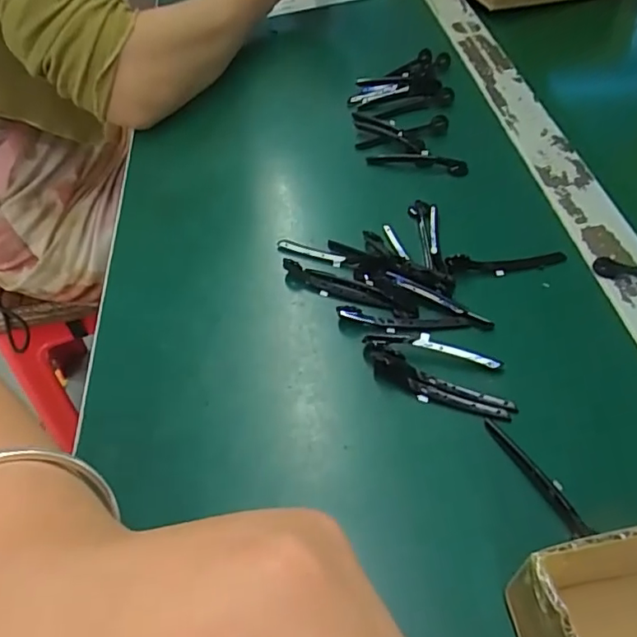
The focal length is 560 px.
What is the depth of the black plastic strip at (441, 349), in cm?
29.7
